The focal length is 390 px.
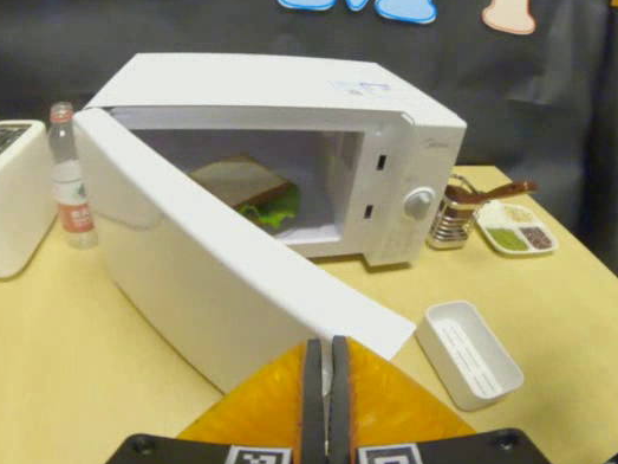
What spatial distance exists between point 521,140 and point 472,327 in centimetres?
74.2

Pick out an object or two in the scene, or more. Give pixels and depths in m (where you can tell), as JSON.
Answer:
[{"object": "food", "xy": [252, 195], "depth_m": 0.593}, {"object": "metal utensil holder", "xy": [453, 219], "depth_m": 0.589}, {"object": "white rectangular tray", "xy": [469, 352], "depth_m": 0.431}, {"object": "small divided dish", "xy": [518, 229], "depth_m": 0.677}, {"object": "white microwave", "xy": [325, 130]}, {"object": "wooden table", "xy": [41, 367], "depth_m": 0.345}]

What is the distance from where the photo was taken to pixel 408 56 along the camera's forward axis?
73.8 centimetres

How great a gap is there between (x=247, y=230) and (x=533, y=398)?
17.65 inches

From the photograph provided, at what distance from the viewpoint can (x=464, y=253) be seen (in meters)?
0.63

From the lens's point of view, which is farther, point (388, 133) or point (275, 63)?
point (275, 63)

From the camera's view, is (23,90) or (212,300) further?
(23,90)

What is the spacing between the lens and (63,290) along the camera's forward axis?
449 mm

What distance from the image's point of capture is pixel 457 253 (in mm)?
624

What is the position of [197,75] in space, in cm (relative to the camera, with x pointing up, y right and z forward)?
(22.7, -14.9, 44.0)

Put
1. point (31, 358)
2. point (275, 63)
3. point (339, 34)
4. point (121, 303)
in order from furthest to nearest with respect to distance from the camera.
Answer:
point (339, 34) → point (275, 63) → point (121, 303) → point (31, 358)

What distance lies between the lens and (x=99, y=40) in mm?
545

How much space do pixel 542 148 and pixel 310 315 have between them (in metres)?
1.06

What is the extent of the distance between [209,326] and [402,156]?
0.31 metres

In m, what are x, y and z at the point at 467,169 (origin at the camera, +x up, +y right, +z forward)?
(0.169, 0.402, 0.886)

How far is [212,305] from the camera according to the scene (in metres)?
0.23

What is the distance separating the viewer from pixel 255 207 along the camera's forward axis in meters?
0.59

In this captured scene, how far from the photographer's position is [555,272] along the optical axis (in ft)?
1.97
